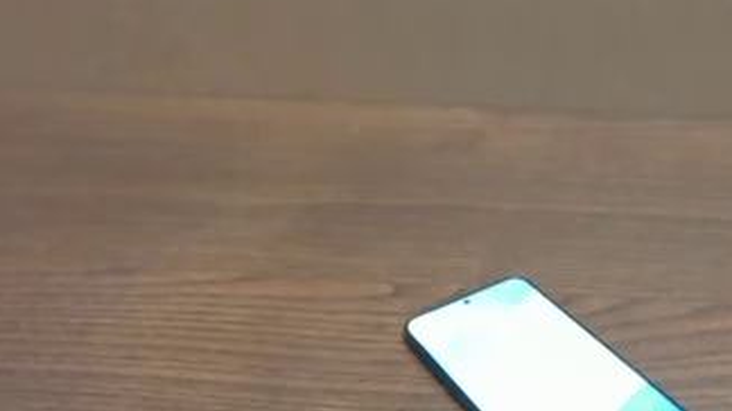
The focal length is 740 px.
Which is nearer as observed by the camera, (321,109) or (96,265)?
(96,265)

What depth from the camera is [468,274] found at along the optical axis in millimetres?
415

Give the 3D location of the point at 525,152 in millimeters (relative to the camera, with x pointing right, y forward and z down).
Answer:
(119, 537, -40)

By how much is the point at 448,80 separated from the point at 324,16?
0.111 metres

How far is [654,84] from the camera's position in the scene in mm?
569

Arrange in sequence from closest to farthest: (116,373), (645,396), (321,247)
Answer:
(645,396), (116,373), (321,247)

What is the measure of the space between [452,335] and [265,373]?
0.090 metres

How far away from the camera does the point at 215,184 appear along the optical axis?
53.1 cm

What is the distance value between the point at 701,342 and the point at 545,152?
221 millimetres

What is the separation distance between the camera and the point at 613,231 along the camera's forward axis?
43.8 centimetres

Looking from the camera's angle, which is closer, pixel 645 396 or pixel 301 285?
pixel 645 396

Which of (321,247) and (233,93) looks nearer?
(321,247)

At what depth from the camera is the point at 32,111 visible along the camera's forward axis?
66.5 centimetres

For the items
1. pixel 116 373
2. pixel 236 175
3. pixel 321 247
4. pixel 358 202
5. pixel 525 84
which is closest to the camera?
pixel 116 373

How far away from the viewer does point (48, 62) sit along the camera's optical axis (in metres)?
0.684

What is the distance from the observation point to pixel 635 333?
35.8 centimetres

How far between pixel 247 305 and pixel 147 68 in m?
0.329

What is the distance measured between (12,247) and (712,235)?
42.4 cm

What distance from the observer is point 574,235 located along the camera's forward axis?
439 millimetres

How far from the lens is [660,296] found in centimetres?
37.9

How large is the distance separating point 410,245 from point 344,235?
0.140 ft

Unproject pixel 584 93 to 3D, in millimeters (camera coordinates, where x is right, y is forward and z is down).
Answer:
(180, 586, -93)

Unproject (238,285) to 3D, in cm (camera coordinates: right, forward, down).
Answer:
(-6.8, 42.7, 4.5)
